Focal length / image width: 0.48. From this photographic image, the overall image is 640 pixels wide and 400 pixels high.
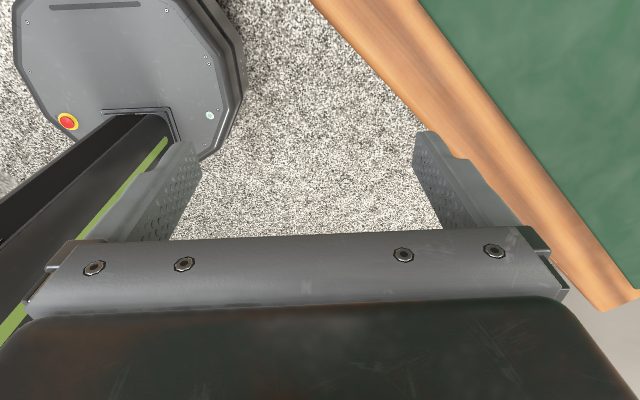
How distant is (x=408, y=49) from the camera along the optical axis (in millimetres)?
299

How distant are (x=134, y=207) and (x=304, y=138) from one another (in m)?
1.069

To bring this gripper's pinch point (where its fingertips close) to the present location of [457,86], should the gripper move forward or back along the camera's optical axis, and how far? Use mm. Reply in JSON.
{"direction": "forward", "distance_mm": 158}

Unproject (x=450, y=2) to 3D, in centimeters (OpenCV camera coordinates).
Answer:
(11.2, -16.9, 27.0)

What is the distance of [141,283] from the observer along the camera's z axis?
0.224 ft

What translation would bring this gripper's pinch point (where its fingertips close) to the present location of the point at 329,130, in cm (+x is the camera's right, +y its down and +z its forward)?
(4.2, -22.8, 97.7)

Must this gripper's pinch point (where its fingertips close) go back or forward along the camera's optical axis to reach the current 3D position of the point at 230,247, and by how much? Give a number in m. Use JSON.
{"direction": "back", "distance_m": 0.086}

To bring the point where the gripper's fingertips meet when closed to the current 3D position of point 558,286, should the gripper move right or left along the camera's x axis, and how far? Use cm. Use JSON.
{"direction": "right", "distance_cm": 5.6}

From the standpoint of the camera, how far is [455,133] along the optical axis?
1.153ft

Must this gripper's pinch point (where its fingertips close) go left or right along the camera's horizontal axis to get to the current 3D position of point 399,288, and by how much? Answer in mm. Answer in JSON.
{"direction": "right", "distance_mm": 24}

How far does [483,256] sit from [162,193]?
0.113 meters

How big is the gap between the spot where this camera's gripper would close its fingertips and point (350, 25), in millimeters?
186

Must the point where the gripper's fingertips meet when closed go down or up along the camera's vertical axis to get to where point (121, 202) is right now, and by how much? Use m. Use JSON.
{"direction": "down", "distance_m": 0.025}

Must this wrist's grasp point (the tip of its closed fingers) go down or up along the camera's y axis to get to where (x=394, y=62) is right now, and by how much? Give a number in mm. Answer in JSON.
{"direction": "up", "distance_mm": 110}

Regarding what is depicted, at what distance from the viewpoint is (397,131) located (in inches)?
45.15

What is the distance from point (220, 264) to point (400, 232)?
0.044 m

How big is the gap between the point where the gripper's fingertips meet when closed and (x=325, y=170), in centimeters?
108.2

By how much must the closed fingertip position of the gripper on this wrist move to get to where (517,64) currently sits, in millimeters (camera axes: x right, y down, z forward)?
(196, -106, 139)

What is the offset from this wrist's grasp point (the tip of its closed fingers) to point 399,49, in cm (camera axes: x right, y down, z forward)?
(8.3, -11.9, 13.7)

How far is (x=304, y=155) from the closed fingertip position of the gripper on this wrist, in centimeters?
104.8
